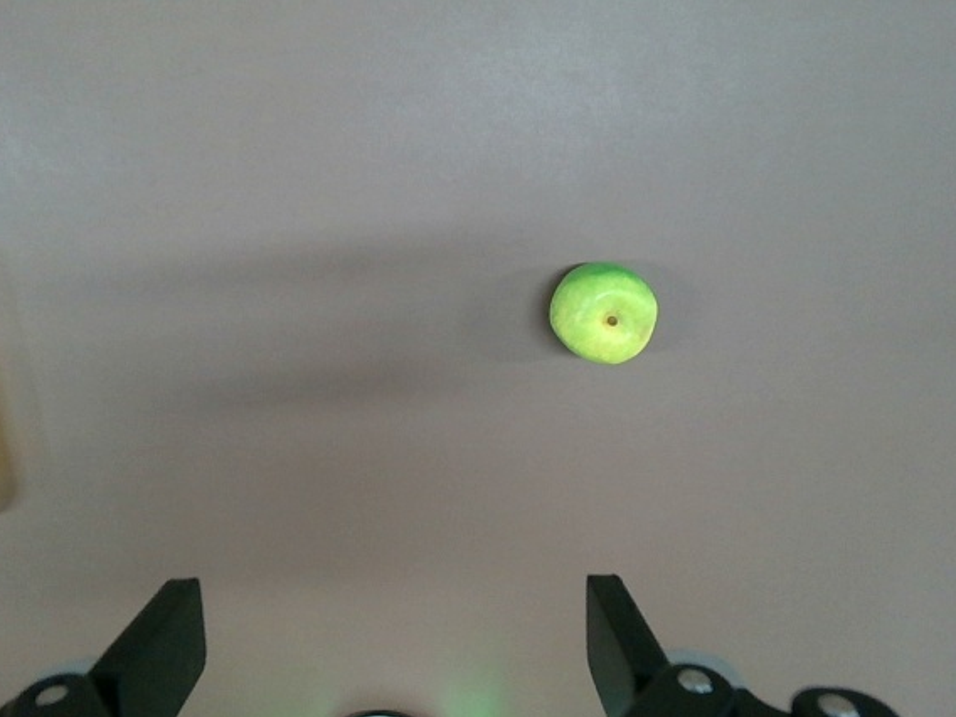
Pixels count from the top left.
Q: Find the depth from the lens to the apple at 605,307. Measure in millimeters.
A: 496 mm
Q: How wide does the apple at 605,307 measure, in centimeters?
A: 8.1 cm
